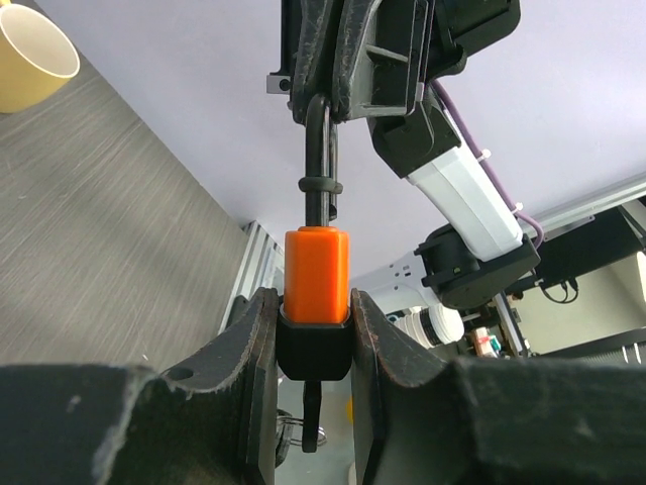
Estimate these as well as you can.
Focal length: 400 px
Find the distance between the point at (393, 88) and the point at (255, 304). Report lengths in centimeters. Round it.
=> 12
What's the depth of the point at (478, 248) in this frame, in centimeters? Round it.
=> 44
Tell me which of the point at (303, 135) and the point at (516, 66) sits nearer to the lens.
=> point at (516, 66)
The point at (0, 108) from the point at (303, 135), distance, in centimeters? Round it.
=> 44
